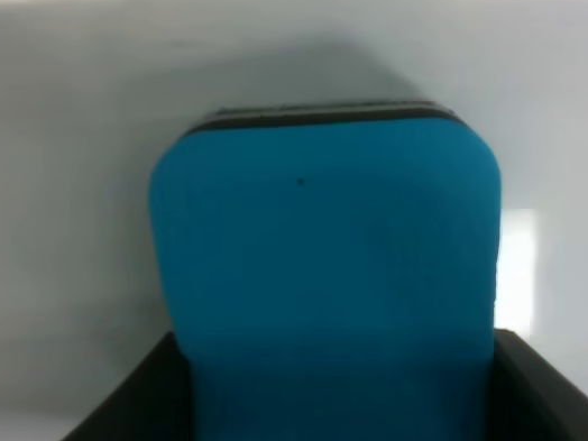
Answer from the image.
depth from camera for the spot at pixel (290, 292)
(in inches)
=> 4.4 in
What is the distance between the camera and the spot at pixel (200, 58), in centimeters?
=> 12.4 cm
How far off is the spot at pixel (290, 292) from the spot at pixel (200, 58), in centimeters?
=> 4.6 cm
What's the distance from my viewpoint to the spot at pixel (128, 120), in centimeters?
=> 12.7 cm
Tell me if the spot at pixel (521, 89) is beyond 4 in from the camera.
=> Yes
